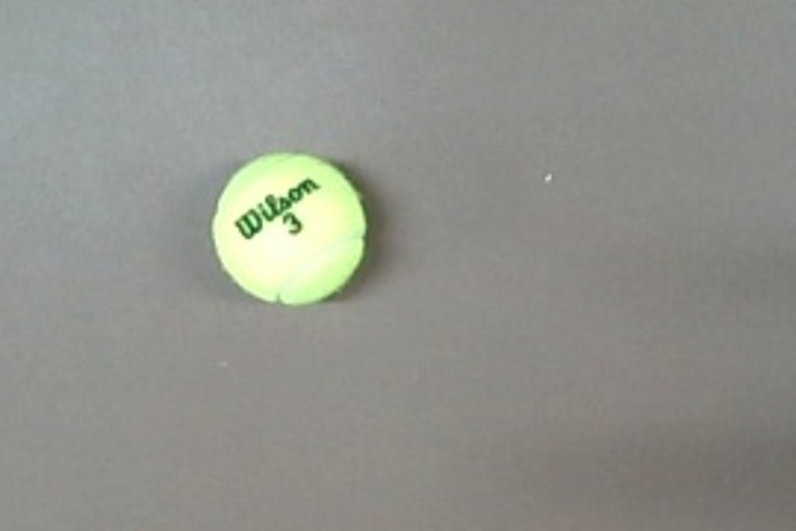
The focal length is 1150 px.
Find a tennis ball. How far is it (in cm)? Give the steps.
Position in the image: (287, 225)
Edges: (213, 228), (364, 228)
Size in pixels = 364 - 213 = 151 px
True size ~ 6.7 cm
Distance from the camera = focal length * true size / size in pixels = 1150 * 6.7 / 151 = 51.0 cm
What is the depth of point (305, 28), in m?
0.54
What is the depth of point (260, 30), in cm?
53.9
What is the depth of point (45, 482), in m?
0.59
